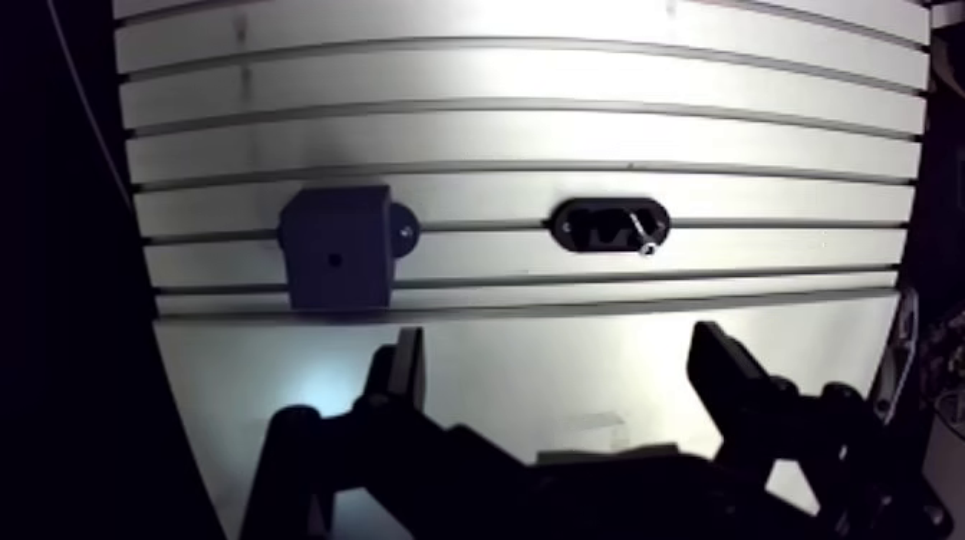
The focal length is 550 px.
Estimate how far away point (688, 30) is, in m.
0.395
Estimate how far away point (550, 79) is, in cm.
41.0
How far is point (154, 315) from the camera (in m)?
0.471
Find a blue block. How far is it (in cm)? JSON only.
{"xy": [339, 247], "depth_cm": 38.2}
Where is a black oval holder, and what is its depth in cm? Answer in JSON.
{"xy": [589, 227], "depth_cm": 44.1}
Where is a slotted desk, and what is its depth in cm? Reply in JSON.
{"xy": [575, 128], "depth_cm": 42.5}
